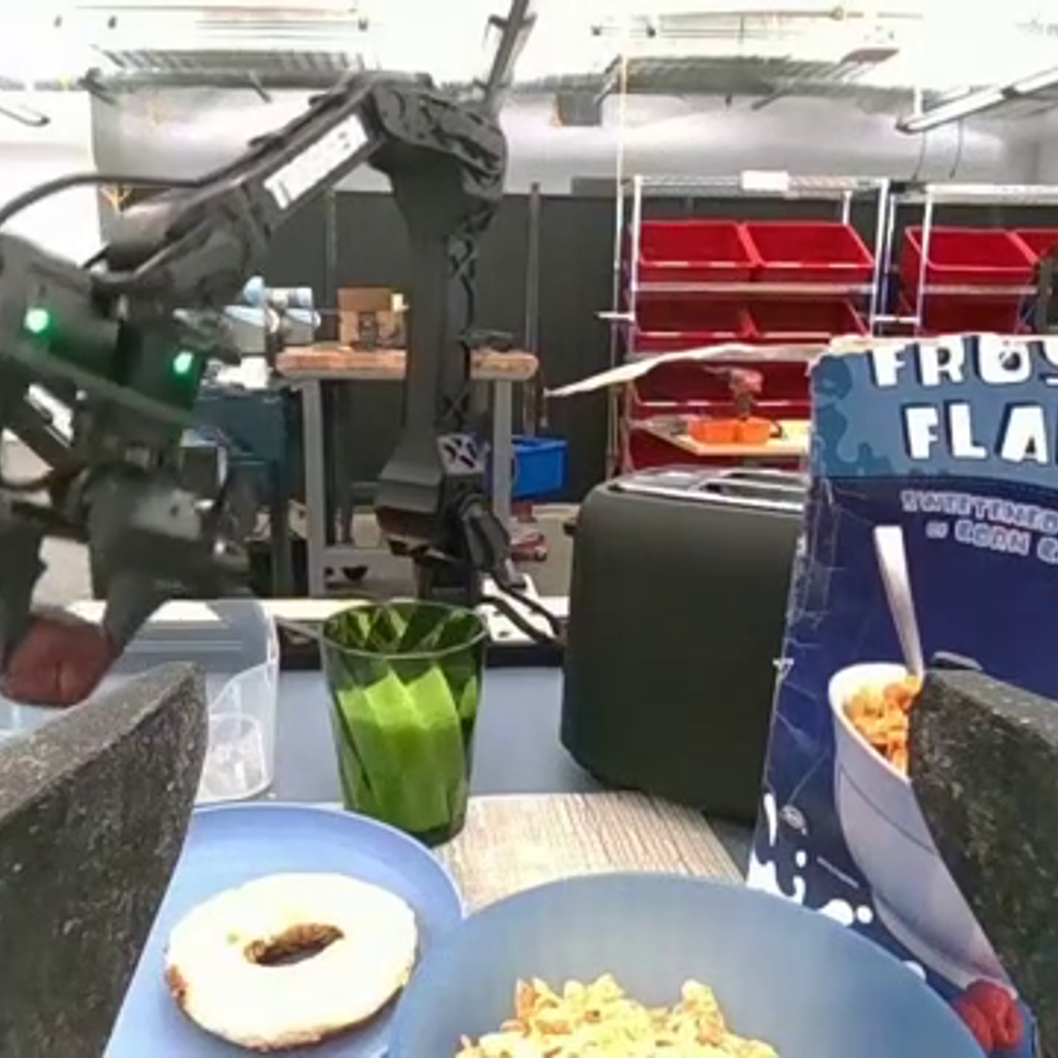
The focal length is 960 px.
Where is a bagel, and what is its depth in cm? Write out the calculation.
Pixel: (271, 1003)
Edge pixels: (169, 980), (418, 939)
Size in pixels = sqrt((418 - 169)**2 + (980 - 939)**2) = 252 px
Physical size ~ 9.5 cm
Distance = focal length * physical size / size in pixels = 960 * 9.5 / 252 = 36.2 cm
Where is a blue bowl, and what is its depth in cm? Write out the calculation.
Pixel: (815, 994)
Edge pixels: (421, 965), (900, 965)
Size in pixels = 900 - 421 = 479 px
Physical size ~ 15.8 cm
Distance = focal length * physical size / size in pixels = 960 * 15.8 / 479 = 31.7 cm
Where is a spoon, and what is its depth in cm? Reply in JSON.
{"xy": [886, 539], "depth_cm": 33.1}
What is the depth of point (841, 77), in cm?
461.1
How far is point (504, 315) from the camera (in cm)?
398.8
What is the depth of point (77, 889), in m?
0.078
